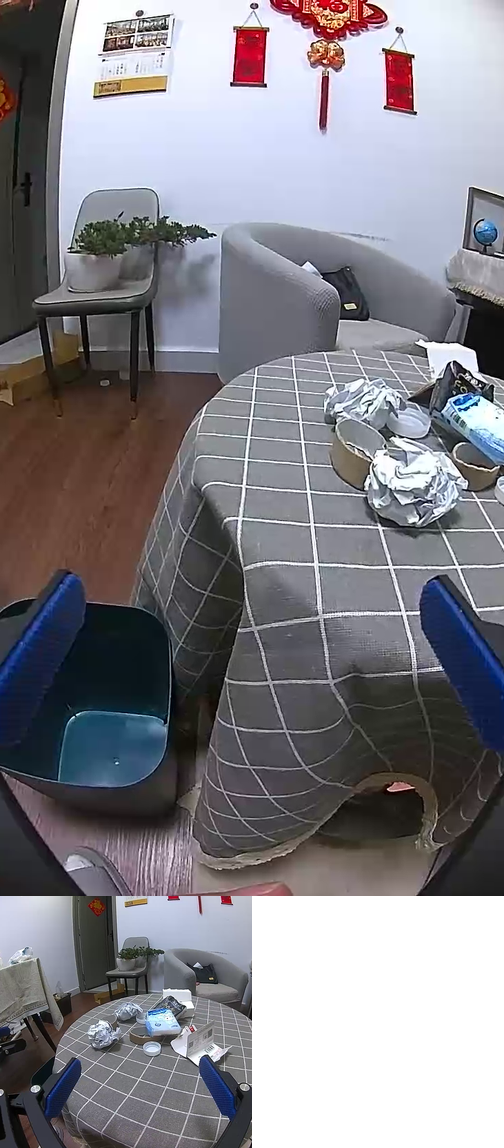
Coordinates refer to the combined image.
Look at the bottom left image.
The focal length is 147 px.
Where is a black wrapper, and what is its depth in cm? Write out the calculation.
Position in the image: (170, 1004)
Edge pixels: (160, 1001), (185, 1012)
Size in the image = √((185 - 160)² + (1012 - 1001)²) = 27 px
Actual size ≈ 6.5 cm
Depth = focal length × actual size / size in the image = 147 × 6.5 / 27 = 35.4 cm
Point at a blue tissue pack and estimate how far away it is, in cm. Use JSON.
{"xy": [161, 1022], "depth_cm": 27.0}
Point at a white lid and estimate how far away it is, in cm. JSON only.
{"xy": [152, 1048], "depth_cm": 25.7}
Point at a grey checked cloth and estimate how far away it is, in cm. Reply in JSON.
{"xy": [152, 1093], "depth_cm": 17.8}
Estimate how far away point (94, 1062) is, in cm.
23.5
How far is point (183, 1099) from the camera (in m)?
0.162
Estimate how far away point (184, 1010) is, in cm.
32.7
